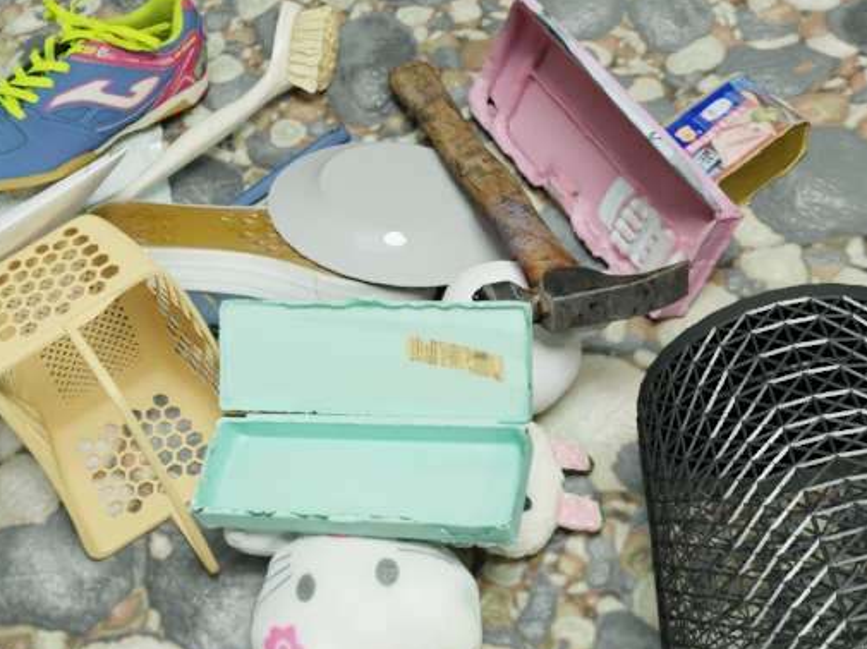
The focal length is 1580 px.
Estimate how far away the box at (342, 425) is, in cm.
86.9
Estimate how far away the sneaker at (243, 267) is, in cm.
103.6
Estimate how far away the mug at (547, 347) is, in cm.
94.0
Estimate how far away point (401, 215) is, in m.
1.028
